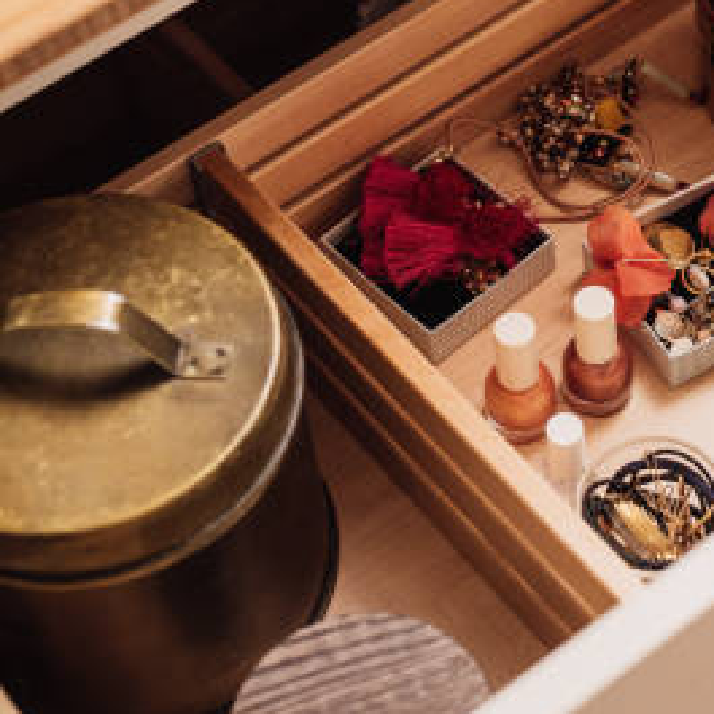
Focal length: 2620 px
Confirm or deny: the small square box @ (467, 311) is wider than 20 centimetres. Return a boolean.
false
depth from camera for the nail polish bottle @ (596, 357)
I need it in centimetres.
118.7 centimetres
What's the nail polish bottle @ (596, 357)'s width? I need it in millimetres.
31 millimetres
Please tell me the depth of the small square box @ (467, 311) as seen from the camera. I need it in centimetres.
121.7 centimetres
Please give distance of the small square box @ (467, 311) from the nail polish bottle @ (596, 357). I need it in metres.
0.069 metres
